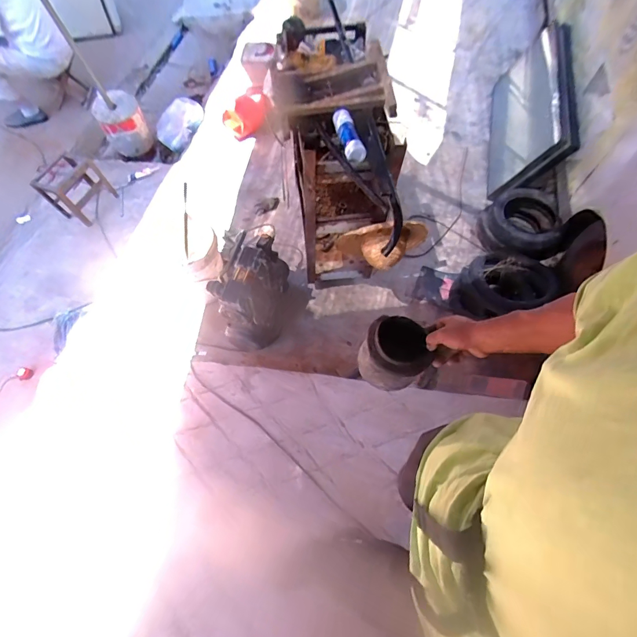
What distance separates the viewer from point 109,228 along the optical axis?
226.0 cm

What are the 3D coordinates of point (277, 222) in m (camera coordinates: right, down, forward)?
(-0.224, -0.528, 2.087)

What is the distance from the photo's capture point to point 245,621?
129.0 cm

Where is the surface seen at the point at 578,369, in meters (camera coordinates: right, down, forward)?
(0.191, 0.037, 0.281)

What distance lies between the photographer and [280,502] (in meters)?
1.432

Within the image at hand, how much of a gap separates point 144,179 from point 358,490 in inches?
91.41

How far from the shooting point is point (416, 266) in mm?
2081

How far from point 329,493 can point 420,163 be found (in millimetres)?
2201

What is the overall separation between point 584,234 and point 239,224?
1.769 meters

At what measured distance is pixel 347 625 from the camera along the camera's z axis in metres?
1.224

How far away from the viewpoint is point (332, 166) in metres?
1.243

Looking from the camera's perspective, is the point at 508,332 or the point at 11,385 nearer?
the point at 508,332

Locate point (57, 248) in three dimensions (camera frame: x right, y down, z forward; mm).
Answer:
(-1565, -418, 2282)

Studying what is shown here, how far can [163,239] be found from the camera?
1816mm

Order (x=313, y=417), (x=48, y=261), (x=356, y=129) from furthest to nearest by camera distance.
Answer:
(x=48, y=261) → (x=313, y=417) → (x=356, y=129)

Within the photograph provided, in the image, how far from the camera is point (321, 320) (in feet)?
6.204

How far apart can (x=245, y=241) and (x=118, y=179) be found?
1071 mm

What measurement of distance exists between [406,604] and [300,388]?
795 mm

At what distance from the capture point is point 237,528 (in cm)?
141.1

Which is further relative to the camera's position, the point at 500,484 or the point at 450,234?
the point at 450,234

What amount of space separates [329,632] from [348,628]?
0.208ft

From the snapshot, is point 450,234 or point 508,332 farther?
point 450,234

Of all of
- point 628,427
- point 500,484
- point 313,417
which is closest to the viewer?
point 628,427
